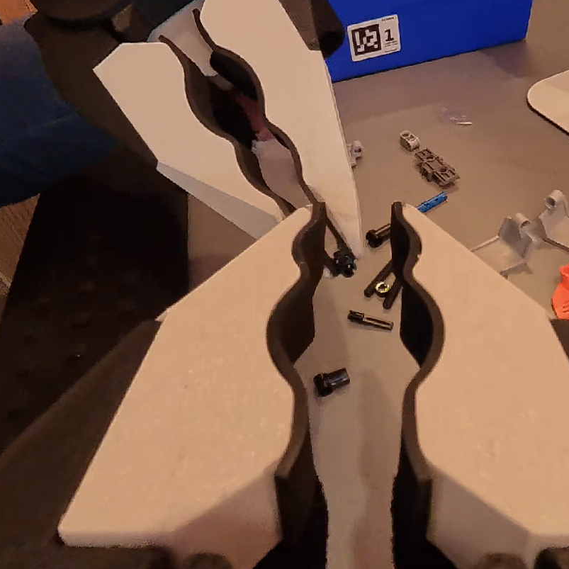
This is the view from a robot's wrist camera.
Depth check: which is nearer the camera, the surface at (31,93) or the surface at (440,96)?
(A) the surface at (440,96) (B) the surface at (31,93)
B
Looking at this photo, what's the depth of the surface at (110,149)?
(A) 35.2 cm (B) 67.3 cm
A
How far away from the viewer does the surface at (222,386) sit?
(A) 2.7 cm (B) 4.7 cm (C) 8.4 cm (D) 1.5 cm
C
